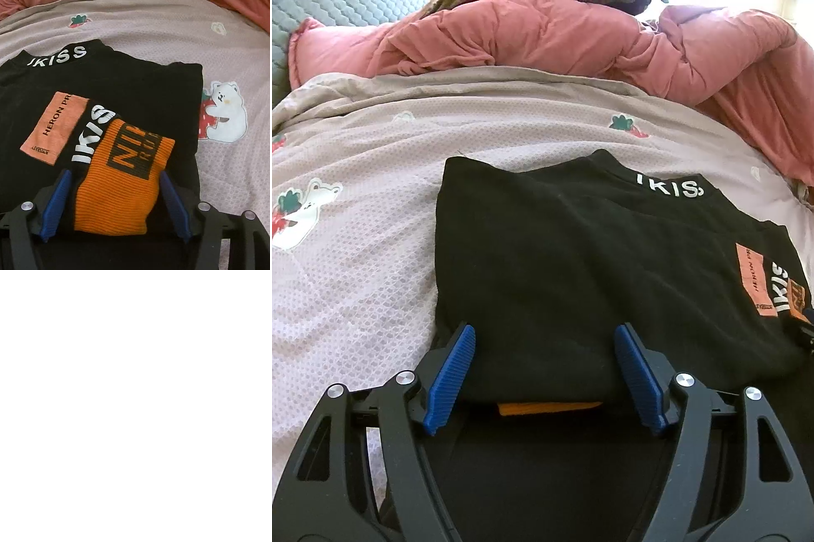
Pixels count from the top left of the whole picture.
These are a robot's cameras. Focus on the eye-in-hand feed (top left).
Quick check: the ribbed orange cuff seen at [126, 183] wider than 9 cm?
nope
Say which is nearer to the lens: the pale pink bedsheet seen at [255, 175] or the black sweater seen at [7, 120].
The pale pink bedsheet is nearer the lens.
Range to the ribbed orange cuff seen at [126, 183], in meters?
0.11 m or so.
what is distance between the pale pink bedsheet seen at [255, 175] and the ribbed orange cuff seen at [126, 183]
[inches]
Just about 5 in.
